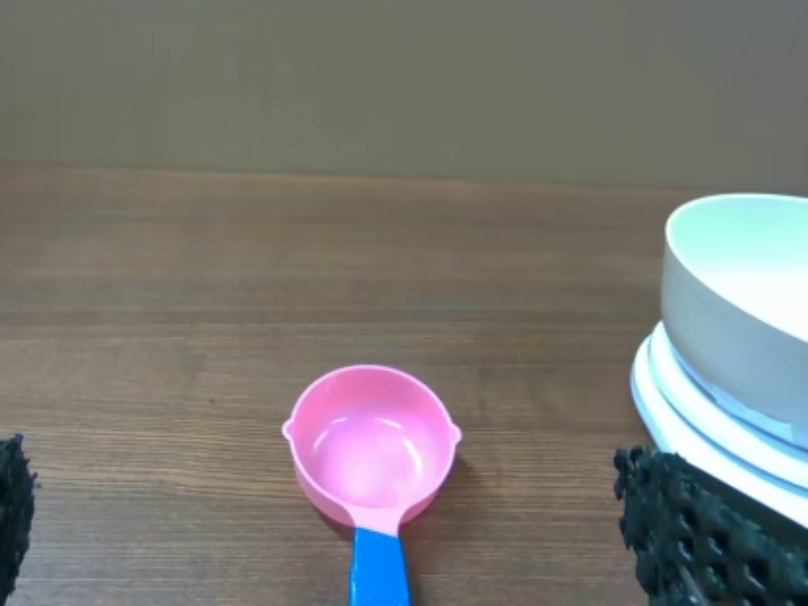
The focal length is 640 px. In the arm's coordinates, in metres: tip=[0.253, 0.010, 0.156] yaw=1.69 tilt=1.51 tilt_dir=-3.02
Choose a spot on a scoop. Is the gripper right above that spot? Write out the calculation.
Scoop: at (373, 436)
Going straight down, the gripper lands: below the image
Gap right in the image ≈ 0.020 m
Gap up in the image ≈ 0.166 m
Image right, in the arm's axes = (cos(yaw), sin(yaw)) = (cos(1.69), sin(1.69)) = (-0.119, 0.993)
Image up, in the arm's axes = (-sin(yaw), cos(yaw)) = (-0.993, -0.119)
Move = gap right × image right + gap up × image up = 0.020 × (-0.119, 0.993) + 0.166 × (-0.993, -0.119) = (-0.167, 0.000) m
Goal = tip + move = (0.253, 0.010) + (-0.167, 0.000) = (0.086, 0.010) m
Distance to move = √((-0.167)² + 0.000²) = 0.167 m
Lined up (within 0.02 m)? 0.167 ≥ 0.02, so no
